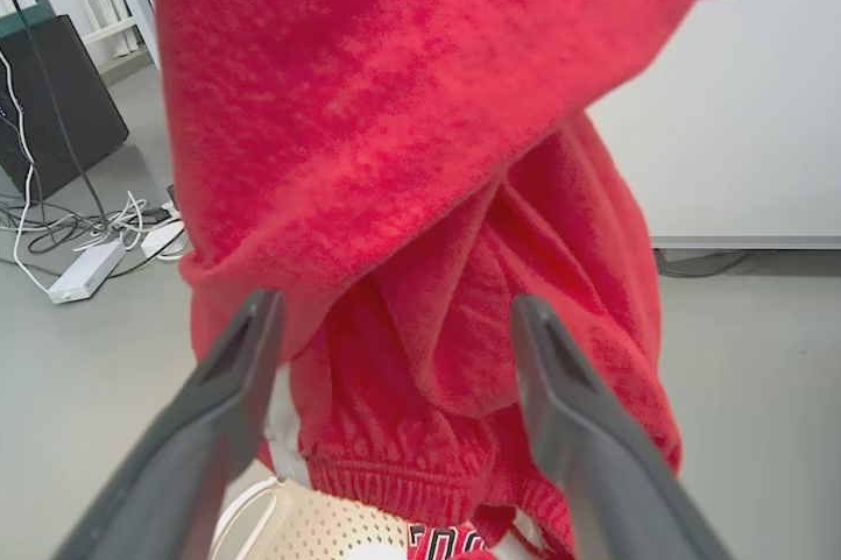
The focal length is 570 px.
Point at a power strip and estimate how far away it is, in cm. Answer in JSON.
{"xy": [77, 285], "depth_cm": 123.1}
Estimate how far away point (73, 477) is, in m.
0.80
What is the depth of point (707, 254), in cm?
82.5
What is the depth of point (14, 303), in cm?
128.7
